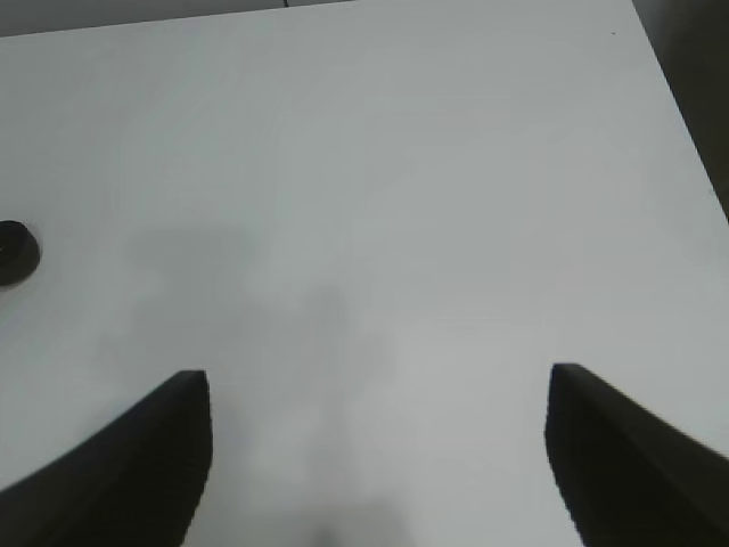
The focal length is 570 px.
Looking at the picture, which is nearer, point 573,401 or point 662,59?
point 573,401

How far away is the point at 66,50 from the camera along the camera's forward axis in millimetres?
591

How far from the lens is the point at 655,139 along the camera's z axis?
1.582 feet

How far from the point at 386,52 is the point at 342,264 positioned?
0.249 m

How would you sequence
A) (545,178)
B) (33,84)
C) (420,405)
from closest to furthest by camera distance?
1. (420,405)
2. (545,178)
3. (33,84)

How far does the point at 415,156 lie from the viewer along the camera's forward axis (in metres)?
0.485

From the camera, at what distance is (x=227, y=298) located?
1.371ft

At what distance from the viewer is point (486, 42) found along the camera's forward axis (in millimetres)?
564

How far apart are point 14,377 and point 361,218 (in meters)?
0.269

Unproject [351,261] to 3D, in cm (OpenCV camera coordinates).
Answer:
(-1.0, 0.6, 43.0)

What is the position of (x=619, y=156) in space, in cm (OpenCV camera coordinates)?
(20.9, -8.0, 47.3)

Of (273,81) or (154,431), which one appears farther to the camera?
(273,81)

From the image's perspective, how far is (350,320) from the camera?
40.2cm

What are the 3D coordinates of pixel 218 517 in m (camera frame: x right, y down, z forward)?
(-0.023, 0.041, 0.089)

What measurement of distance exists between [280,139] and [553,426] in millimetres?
446

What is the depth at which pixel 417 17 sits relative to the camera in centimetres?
59.2

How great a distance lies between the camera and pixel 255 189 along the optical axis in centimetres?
47.3

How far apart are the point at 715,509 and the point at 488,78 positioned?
51.1 cm

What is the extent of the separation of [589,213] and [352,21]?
0.319 metres

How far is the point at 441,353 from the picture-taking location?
38.5 cm

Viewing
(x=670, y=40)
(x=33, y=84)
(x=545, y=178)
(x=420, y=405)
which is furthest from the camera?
(x=670, y=40)

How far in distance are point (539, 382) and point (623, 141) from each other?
234mm

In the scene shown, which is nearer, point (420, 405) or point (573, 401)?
point (573, 401)
